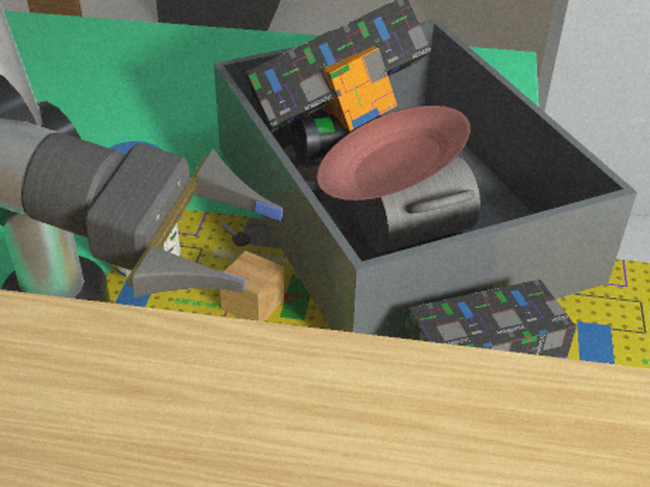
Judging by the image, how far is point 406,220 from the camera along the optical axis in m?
0.926

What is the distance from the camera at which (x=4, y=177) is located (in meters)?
0.584

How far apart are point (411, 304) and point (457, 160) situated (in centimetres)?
20.6

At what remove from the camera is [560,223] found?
851 millimetres

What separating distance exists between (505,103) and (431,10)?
186.0 centimetres

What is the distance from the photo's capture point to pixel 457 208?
37.23 inches

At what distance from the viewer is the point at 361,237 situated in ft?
3.258

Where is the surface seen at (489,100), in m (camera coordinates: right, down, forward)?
(0.195, -0.169, 1.062)

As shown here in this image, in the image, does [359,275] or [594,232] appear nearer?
[359,275]

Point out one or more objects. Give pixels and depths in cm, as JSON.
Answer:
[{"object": "block", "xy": [257, 291], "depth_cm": 85.9}, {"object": "plate", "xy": [393, 153], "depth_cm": 95.4}, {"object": "box", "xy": [301, 68], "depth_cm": 98.0}, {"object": "mug", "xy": [421, 209], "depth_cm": 90.2}]

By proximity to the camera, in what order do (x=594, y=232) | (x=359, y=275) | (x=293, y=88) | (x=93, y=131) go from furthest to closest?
(x=93, y=131)
(x=293, y=88)
(x=594, y=232)
(x=359, y=275)

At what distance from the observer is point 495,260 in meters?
0.845

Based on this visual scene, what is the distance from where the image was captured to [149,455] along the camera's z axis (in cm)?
25.0

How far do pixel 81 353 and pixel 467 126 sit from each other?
2.389 feet

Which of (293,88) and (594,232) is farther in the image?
(293,88)

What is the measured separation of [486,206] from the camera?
1041 millimetres

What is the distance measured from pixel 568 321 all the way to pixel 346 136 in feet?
1.104

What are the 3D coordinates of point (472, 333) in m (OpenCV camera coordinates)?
(0.130, 0.079, 0.777)
